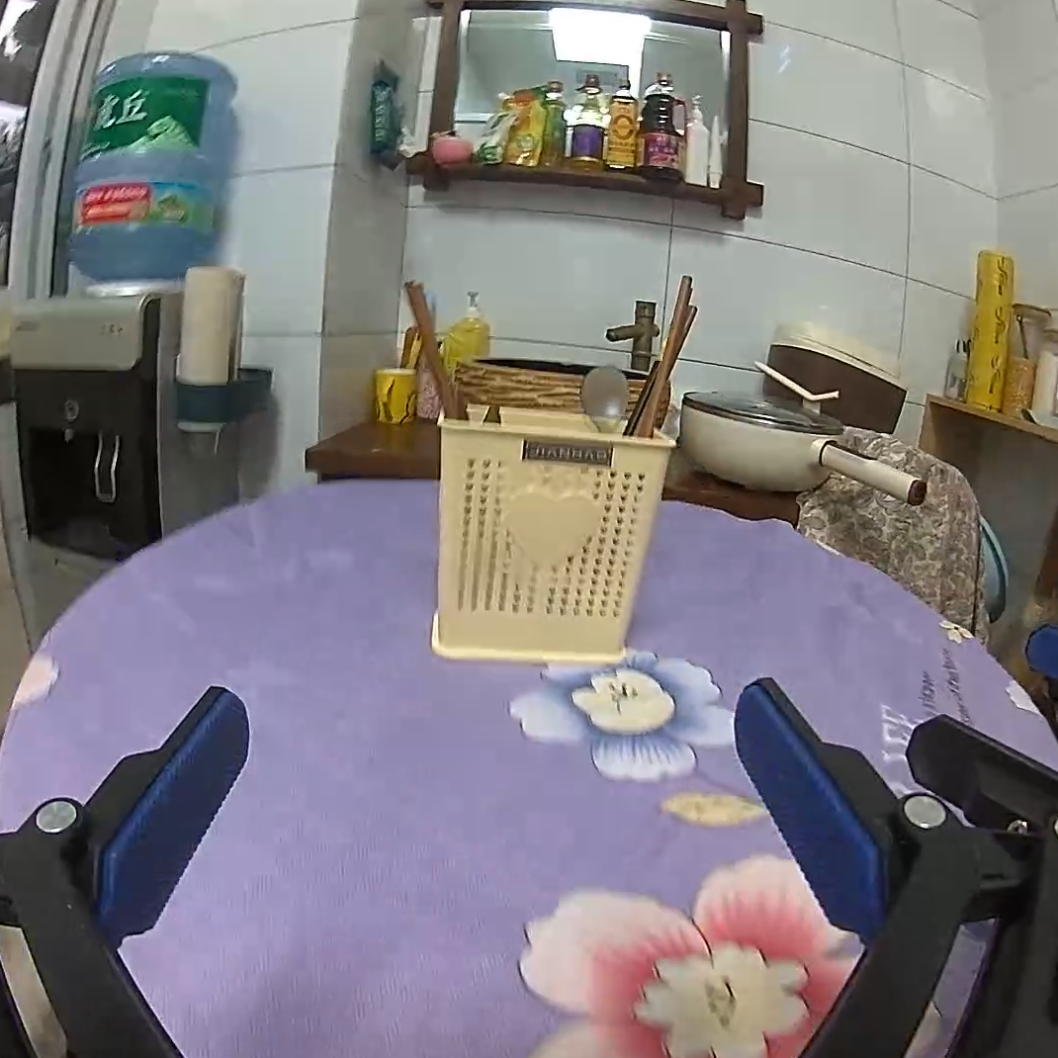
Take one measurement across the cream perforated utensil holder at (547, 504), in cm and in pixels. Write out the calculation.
Real size ≈ 13.1 cm
Opposite edges: (440, 531), (650, 540)
Size in pixels = √((650 - 440)² + (540 - 531)²) = 210 px
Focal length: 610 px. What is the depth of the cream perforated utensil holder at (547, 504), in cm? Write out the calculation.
Depth = focal length × real size / size in pixels = 610 × 13.1 / 210 = 38.1 cm
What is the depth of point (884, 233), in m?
1.088
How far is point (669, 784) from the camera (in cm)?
28.3
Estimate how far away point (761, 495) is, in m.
0.885
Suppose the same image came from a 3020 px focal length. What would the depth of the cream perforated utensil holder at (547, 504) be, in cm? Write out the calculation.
Depth = focal length × real size / size in pixels = 3020 × 13.1 / 210 = 188.4 cm
